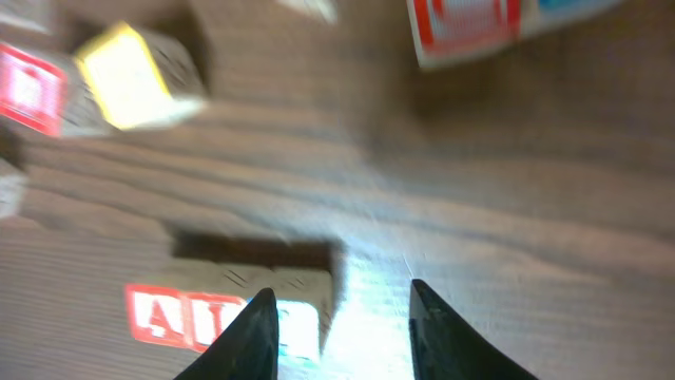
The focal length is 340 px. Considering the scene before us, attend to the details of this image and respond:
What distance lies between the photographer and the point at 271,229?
0.17 m

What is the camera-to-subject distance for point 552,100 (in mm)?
133

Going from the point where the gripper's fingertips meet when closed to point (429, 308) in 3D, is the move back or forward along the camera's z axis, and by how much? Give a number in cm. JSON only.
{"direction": "back", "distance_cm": 1.9}

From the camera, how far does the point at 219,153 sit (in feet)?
0.54

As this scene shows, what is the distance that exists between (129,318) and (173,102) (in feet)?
0.45

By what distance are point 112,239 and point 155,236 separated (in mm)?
28

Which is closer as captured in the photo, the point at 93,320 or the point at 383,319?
the point at 383,319

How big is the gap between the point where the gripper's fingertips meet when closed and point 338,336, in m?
0.09

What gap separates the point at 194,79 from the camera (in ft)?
0.50

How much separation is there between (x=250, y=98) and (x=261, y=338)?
0.374 feet

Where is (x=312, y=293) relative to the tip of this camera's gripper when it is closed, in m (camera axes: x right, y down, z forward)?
(-0.009, 0.010, 0.052)

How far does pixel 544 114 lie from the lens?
13.4 centimetres

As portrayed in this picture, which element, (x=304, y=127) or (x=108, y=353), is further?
(x=108, y=353)

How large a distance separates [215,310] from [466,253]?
0.370 feet

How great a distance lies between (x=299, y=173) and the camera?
159mm

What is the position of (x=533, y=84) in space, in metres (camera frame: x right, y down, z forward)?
(0.078, -0.041, 0.133)

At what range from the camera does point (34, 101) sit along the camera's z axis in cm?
14.4

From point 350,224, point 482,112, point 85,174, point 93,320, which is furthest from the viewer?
point 93,320

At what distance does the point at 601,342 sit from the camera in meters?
0.15

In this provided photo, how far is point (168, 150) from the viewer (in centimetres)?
17.1

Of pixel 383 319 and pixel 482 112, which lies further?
pixel 383 319

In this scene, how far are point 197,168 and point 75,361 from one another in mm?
159

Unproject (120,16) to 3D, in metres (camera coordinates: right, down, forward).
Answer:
(-0.102, -0.082, 0.161)

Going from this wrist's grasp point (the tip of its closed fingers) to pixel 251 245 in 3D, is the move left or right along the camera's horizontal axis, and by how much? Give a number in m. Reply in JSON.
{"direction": "left", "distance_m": 0.041}

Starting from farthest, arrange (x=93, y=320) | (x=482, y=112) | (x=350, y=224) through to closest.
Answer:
(x=93, y=320), (x=350, y=224), (x=482, y=112)

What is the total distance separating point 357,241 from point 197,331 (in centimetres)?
8.2

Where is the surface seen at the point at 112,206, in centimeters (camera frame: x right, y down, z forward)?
(-12.0, 1.0, 18.4)
